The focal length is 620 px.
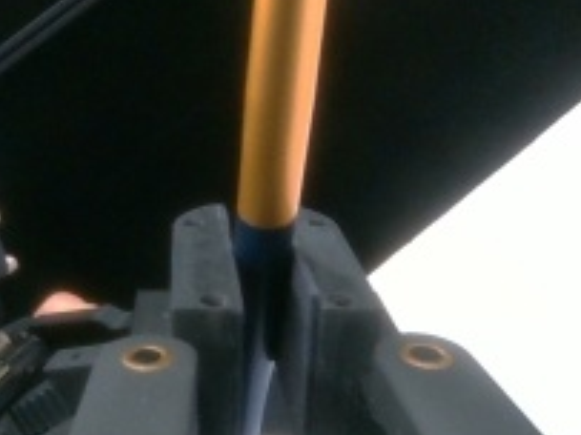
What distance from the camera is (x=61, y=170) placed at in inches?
47.80

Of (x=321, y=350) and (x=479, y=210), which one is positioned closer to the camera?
(x=321, y=350)

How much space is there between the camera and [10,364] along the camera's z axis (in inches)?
7.16

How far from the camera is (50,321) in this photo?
0.645 ft

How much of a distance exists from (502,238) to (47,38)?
39.32 inches

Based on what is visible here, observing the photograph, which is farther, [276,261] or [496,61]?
[496,61]

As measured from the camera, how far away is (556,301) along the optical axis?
1.184 feet

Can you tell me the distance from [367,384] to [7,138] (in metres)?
1.258

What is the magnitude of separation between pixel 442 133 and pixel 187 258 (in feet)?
4.441

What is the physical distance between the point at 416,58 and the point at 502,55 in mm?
193

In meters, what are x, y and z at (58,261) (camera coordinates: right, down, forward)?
(-0.489, 0.094, 1.256)

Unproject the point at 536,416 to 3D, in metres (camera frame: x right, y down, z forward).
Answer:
(0.111, 0.091, 0.306)

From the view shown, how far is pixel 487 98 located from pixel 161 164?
70.6 cm

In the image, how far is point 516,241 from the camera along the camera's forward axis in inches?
16.75

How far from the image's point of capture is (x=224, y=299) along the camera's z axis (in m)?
0.077

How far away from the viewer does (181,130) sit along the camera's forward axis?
1250mm

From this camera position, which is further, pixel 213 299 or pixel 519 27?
pixel 519 27

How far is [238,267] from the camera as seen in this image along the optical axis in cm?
9.0

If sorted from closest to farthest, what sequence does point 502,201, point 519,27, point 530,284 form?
point 530,284, point 502,201, point 519,27

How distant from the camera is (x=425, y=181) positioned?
139.8 cm

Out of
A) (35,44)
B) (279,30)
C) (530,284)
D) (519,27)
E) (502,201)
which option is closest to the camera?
(279,30)

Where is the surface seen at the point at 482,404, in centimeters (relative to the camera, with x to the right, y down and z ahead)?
(1.8, 1.8, 6.5)

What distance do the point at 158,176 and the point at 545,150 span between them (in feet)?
2.914
